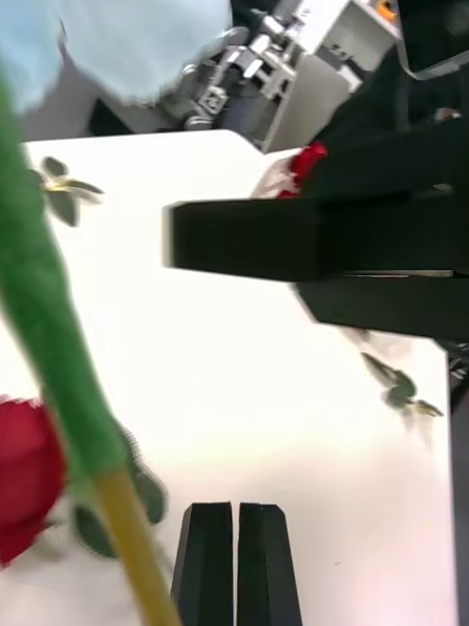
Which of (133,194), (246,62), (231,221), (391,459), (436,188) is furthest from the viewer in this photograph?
(246,62)

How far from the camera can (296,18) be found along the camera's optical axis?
2.627 metres

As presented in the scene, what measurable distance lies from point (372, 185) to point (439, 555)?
494 millimetres

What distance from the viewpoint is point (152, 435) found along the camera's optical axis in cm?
35.4

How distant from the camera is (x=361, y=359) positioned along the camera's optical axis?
64.8cm

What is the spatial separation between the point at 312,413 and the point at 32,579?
331mm

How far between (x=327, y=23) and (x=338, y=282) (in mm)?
3142

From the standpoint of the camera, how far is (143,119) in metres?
2.241

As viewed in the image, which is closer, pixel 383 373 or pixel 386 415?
pixel 386 415

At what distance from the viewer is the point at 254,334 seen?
1.749 feet

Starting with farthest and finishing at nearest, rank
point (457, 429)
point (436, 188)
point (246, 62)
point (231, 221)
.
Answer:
point (457, 429) → point (246, 62) → point (231, 221) → point (436, 188)

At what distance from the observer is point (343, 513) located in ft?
1.367

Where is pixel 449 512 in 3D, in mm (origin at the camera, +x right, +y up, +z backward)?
(273, -253, -517)

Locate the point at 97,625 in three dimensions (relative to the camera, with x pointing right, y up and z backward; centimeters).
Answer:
(-8.3, -19.0, -24.9)

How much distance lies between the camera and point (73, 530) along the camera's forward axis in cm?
27.4

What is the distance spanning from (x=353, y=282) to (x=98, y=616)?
0.259 metres

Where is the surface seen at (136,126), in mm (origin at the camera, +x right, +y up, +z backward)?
(-510, 976, -2141)

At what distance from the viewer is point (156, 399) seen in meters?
0.381

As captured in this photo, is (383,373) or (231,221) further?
(383,373)

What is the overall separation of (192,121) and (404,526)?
2.215 metres

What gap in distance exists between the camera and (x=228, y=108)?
6.571 feet

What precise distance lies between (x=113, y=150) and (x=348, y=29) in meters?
5.890

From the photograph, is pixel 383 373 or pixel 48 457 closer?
pixel 48 457
